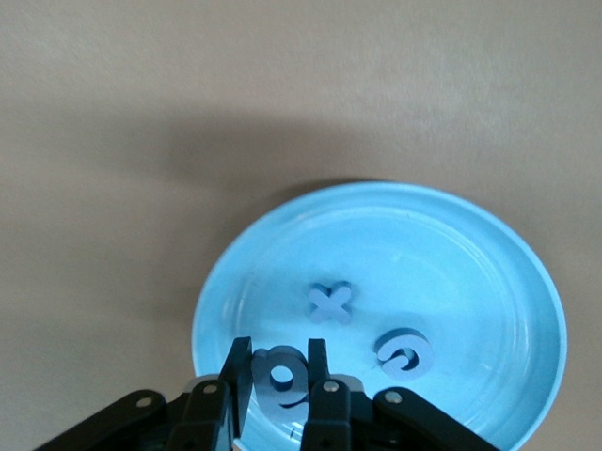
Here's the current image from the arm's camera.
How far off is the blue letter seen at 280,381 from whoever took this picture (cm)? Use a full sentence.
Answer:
The camera is separated from the blue letter seen at 280,381 by 15.6 centimeters.
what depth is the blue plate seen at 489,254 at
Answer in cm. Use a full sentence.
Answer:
The blue plate seen at 489,254 appears at a camera distance of 18.7 centimeters.
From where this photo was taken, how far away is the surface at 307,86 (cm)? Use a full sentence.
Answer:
The estimated depth of the surface at 307,86 from the camera is 18.3 centimeters.
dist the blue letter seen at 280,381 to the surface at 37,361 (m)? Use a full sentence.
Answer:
The blue letter seen at 280,381 and the surface at 37,361 are 0.187 meters apart.
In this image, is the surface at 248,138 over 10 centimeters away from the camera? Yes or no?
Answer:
yes
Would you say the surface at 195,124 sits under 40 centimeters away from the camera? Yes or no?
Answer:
yes
